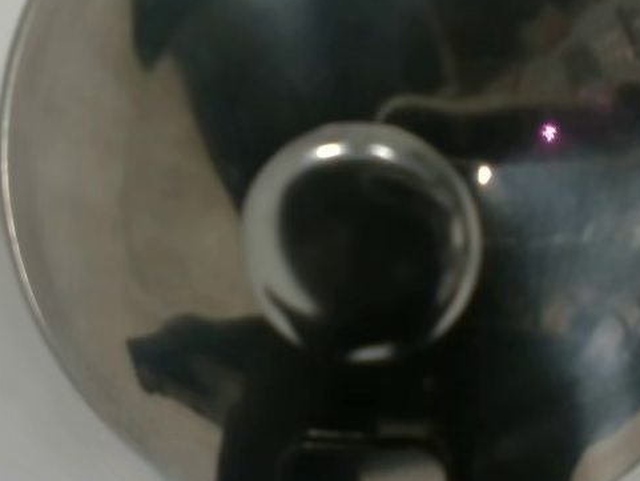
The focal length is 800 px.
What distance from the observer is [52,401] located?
392 millimetres

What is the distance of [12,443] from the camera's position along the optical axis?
1.231 ft

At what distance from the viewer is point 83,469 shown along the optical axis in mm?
389

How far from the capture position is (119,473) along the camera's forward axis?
0.396 meters

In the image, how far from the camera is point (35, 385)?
1.279 feet

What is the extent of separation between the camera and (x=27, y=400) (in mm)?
386

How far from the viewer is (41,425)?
1.267 feet
